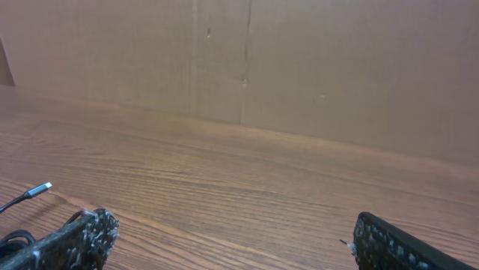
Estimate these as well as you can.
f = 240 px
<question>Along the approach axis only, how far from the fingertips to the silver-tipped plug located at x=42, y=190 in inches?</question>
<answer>Still 9 inches.</answer>
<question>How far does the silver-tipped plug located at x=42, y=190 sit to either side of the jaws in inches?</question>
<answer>Something like 12 inches left.</answer>
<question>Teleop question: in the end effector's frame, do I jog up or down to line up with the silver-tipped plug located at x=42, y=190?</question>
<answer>Move down.</answer>
